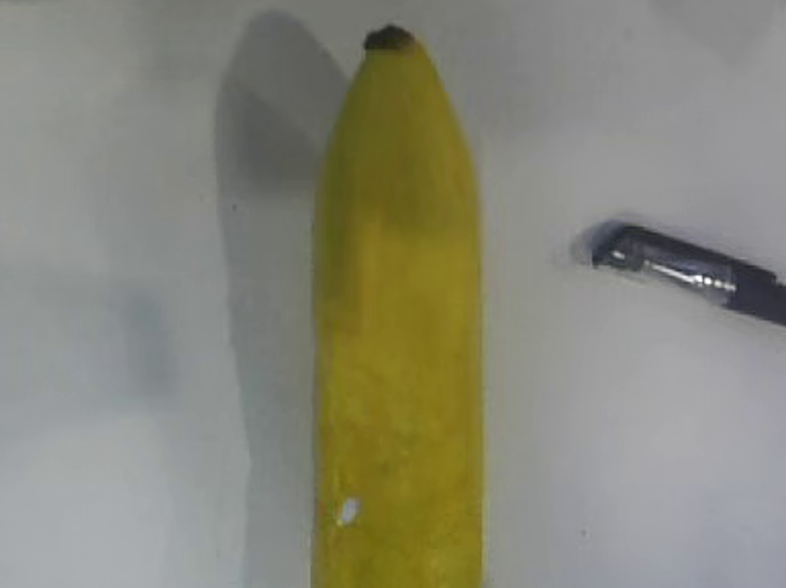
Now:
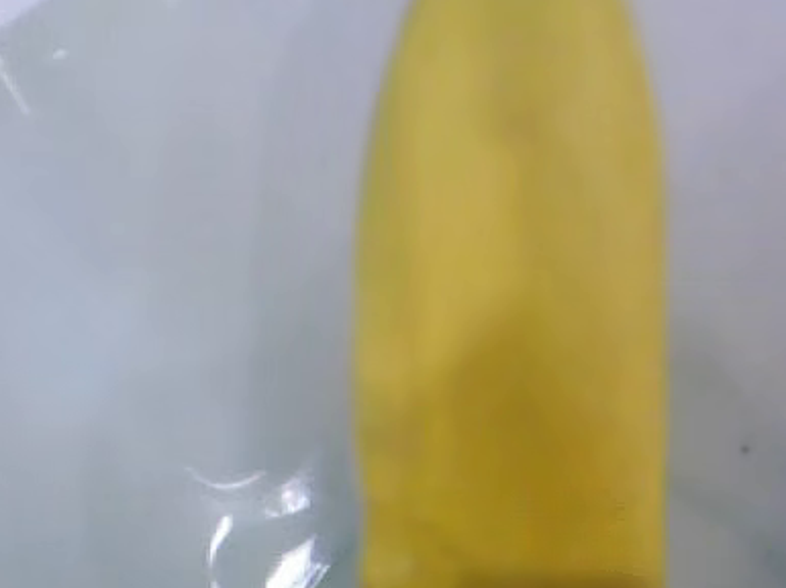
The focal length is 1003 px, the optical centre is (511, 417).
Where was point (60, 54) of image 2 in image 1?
out of view
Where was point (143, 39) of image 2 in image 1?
out of view
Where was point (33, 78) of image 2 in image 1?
out of view
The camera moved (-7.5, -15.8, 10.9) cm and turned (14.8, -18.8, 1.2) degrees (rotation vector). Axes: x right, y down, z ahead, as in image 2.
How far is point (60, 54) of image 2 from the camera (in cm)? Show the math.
Same point in image 1: out of view, so can't triangulate
Depth ≈ 16.7 cm
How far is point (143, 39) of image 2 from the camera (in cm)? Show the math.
Same point in image 1: out of view, so can't triangulate
Depth ≈ 16.6 cm
